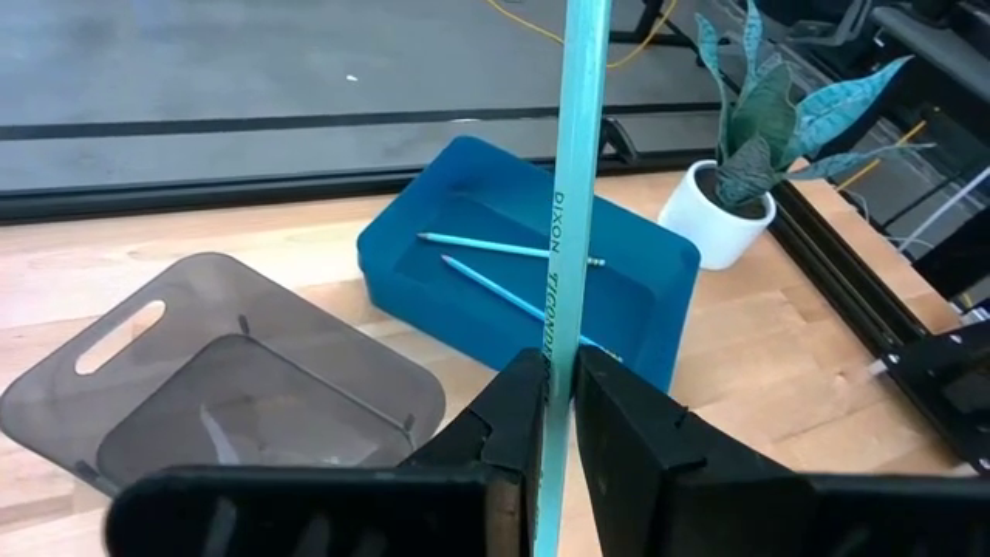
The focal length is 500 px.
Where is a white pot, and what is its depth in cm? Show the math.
Position in the image: (720, 232)
Edge pixels: (681, 182), (749, 243)
Apparent size = sqrt((749 - 681)**2 + (243 - 182)**2) = 91 px
Actual size ~ 9.4 cm
Distance = focal length * actual size / apparent size = 500 * 9.4 / 91 = 51.6 cm
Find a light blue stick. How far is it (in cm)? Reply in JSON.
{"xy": [585, 39], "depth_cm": 8.3}
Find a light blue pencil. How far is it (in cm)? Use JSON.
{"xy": [497, 288], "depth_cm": 45.1}
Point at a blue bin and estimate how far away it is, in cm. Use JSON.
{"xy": [480, 194], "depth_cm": 52.2}
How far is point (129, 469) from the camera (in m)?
0.309
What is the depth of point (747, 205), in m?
0.517
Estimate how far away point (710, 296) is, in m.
0.525
